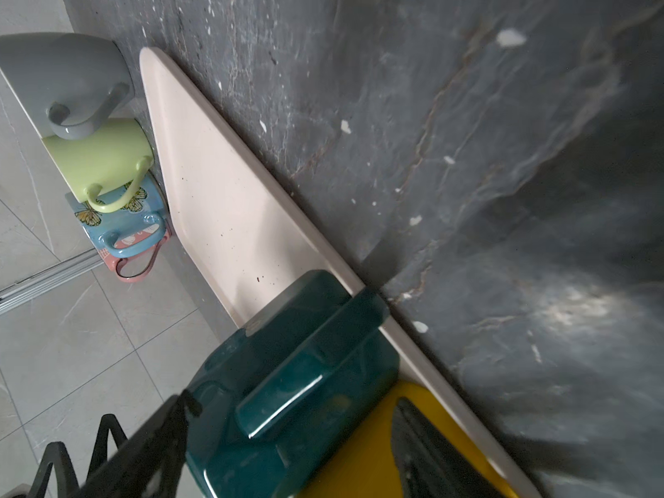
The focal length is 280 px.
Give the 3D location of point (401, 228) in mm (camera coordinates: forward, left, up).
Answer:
(129, -29, 8)

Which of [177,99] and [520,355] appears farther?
[177,99]

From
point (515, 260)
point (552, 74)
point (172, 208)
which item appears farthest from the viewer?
point (172, 208)

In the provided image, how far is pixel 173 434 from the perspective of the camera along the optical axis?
0.075 m

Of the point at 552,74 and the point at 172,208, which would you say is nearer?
the point at 552,74

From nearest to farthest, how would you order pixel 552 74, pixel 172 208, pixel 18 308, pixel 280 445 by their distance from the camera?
pixel 552 74 → pixel 280 445 → pixel 172 208 → pixel 18 308

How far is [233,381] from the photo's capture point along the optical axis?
0.129 m

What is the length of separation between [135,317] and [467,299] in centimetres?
85.0

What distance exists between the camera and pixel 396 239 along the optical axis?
134mm

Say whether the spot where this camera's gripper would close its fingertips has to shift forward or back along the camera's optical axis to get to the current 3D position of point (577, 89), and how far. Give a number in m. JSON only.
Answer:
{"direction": "back", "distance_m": 0.017}

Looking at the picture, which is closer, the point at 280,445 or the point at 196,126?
the point at 280,445

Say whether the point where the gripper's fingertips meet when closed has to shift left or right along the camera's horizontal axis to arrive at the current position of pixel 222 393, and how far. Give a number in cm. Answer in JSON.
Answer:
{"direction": "left", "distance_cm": 3.6}

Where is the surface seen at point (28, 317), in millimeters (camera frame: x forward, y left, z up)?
(605, 782, -165)

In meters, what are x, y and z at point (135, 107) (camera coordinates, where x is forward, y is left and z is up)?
(0.312, 0.243, 0.165)

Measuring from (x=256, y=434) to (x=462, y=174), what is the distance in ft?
0.404

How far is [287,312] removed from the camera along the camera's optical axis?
0.149 meters

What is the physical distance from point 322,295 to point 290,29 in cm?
11.9

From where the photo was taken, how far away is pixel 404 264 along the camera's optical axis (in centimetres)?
13.8

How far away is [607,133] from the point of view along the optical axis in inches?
3.02

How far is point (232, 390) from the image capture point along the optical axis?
0.127m

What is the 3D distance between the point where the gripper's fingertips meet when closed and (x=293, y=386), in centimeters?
2.0

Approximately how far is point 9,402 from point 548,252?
3.160ft

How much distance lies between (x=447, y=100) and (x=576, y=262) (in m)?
0.059

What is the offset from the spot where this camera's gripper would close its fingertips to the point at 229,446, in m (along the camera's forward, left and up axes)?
(0.023, 0.029, -0.030)

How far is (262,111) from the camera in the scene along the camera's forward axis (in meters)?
0.155

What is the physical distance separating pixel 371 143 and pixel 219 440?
13.5 centimetres

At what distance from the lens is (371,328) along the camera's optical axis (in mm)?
124
